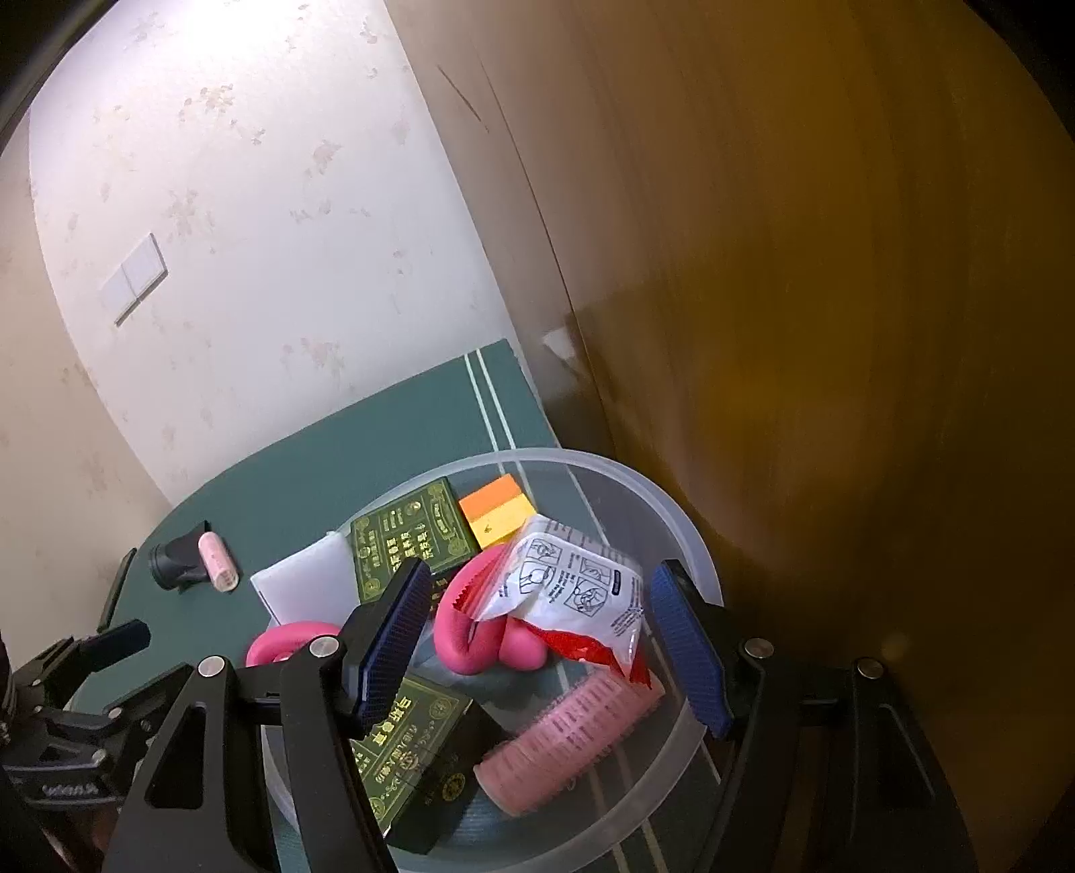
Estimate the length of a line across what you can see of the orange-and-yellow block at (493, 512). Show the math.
True span ≈ 3.1 cm
Opposite edges: (470, 526), (526, 495)
Span in the image = sqrt((526 - 470)^2 + (526 - 495)^2) = 64 px
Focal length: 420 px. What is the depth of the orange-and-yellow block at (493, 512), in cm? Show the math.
Depth = focal length * true span / span in the image = 420 * 3.1 / 64 = 20.3 cm
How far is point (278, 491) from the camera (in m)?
0.334
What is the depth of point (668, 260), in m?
0.097
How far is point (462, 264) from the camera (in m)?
0.555
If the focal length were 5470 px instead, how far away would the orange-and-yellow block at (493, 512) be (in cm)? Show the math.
Depth = focal length * true span / span in the image = 5470 * 3.1 / 64 = 265.0 cm
